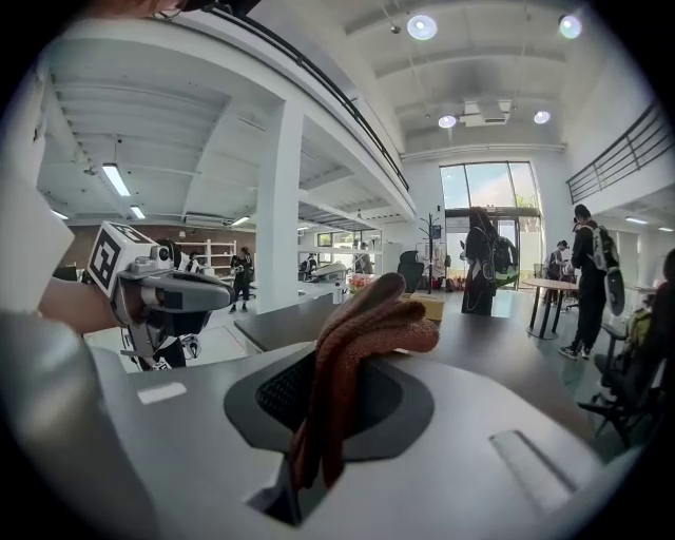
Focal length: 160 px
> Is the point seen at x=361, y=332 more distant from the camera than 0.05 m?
Yep
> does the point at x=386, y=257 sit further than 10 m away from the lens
Nope
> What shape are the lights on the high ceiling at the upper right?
Round
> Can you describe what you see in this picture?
I see a bright, high-ceilinged indoor space with several people, tables and chairs, a folded brown item close to me in the middle, and a gripper-like device with a black-and-white marker on the left.
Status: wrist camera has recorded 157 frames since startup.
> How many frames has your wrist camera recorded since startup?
My wrist camera has recorded 157 frames since startup.
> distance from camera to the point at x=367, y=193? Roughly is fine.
3.6 m
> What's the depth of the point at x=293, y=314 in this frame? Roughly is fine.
0.8 m
